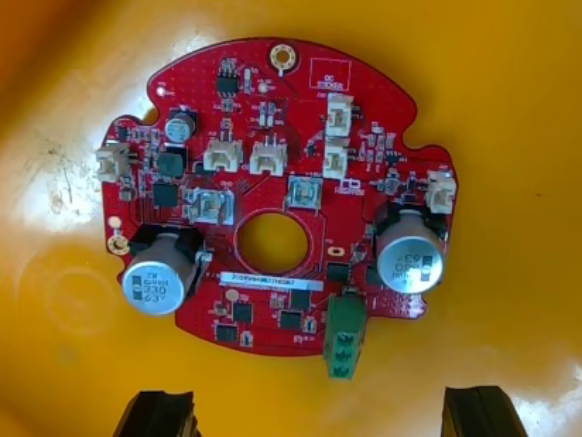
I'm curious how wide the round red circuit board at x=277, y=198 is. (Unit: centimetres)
8.9 cm

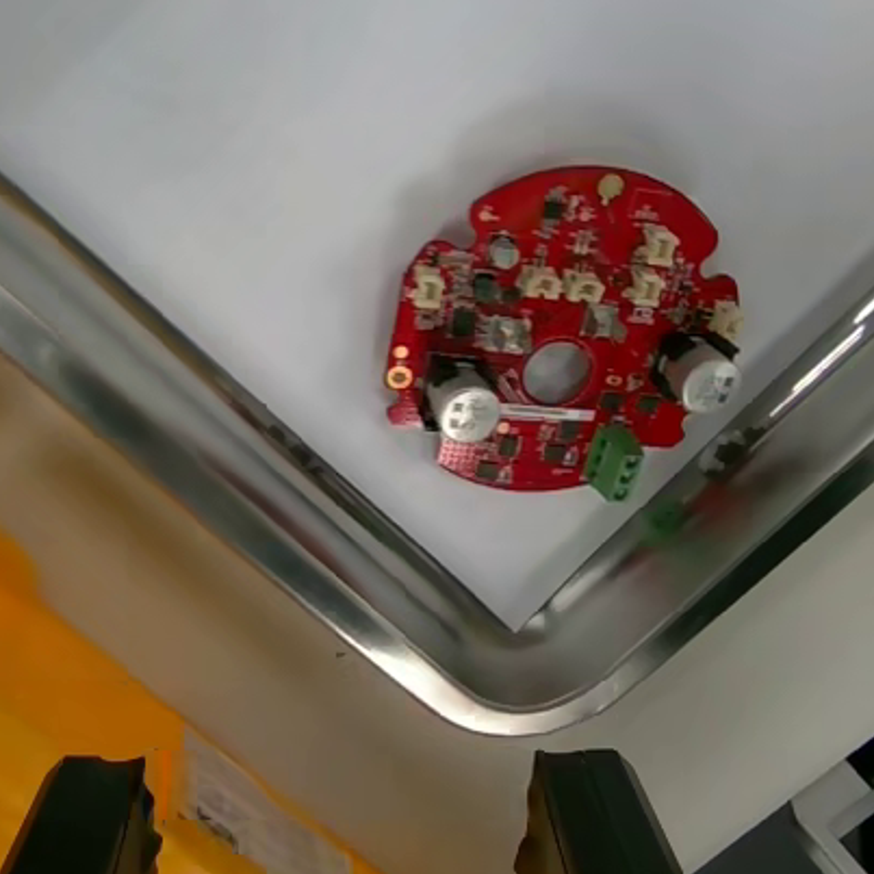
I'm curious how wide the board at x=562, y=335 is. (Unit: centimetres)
8.9 cm

